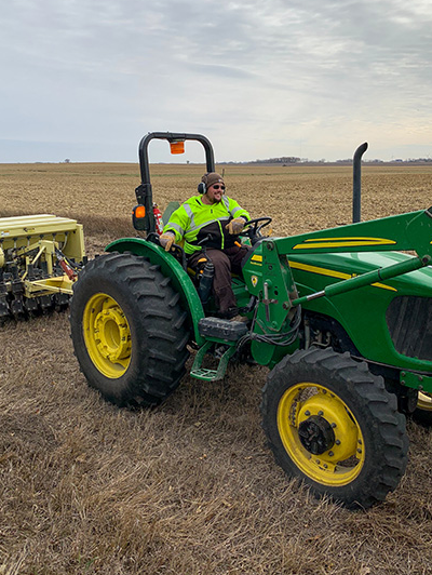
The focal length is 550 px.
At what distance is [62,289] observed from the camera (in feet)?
19.0

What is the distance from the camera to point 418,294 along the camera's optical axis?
9.87 ft

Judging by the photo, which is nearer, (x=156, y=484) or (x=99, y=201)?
(x=156, y=484)

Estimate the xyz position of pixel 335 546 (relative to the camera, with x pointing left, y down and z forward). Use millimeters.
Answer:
(-575, 1245, 2684)

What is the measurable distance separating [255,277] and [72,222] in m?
3.72

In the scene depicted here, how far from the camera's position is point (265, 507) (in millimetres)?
2938

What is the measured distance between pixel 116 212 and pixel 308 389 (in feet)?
48.1

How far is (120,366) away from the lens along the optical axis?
4214 mm

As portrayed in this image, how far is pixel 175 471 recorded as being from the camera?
3225mm

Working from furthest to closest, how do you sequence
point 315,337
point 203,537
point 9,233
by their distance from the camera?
point 9,233 → point 315,337 → point 203,537

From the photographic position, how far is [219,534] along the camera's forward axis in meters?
2.71

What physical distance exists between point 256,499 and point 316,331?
1.07 m

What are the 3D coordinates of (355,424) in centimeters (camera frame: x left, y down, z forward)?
(-75, 73, 294)

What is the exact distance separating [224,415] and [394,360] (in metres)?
1.34

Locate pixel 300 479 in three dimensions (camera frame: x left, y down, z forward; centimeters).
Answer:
(-48, 108, 312)

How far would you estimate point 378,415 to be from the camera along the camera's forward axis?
2732 mm

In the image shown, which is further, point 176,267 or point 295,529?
point 176,267

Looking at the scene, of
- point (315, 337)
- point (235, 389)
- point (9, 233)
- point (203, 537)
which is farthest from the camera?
point (9, 233)

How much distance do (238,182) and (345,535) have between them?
4352 cm

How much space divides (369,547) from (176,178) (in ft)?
162

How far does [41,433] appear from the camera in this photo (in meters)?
3.55

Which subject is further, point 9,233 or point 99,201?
point 99,201

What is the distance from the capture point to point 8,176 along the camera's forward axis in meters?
49.6
